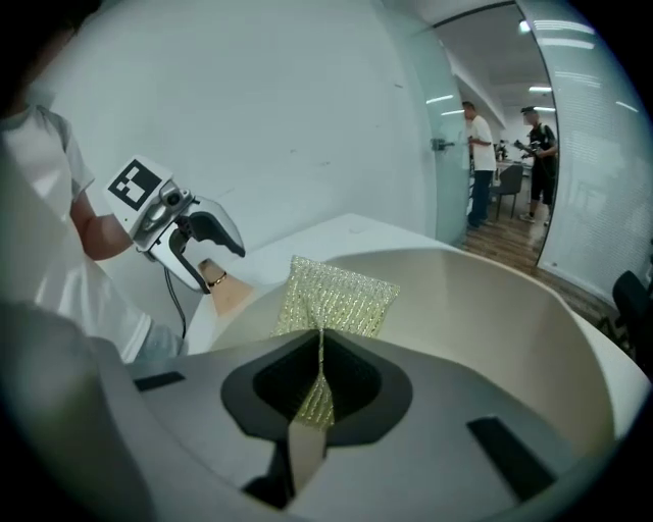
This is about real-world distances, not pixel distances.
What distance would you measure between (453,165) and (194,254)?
5.617 ft

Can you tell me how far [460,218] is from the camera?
47.62 inches

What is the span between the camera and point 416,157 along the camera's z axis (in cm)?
83.1

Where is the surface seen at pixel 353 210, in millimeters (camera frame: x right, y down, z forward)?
(147, -231, 752)

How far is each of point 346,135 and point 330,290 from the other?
0.77 metres

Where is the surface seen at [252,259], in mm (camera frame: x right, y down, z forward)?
(-260, 12, 527)

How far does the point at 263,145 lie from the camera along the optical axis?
1.598ft

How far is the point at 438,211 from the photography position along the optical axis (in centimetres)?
91.8

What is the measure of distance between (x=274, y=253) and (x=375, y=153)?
2.349 feet

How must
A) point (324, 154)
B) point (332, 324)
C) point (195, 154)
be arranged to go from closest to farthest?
point (332, 324), point (195, 154), point (324, 154)

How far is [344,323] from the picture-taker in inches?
4.52

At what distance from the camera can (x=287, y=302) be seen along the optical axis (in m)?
0.12

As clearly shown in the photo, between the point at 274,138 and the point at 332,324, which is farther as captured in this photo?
the point at 274,138

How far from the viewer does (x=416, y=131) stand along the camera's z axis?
0.76 m

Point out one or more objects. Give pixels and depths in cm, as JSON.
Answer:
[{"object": "scrubber", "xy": [336, 297], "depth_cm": 11.9}]

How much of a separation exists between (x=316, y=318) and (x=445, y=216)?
1.36 m

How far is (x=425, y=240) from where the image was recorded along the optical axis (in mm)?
334

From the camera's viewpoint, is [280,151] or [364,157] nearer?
[280,151]
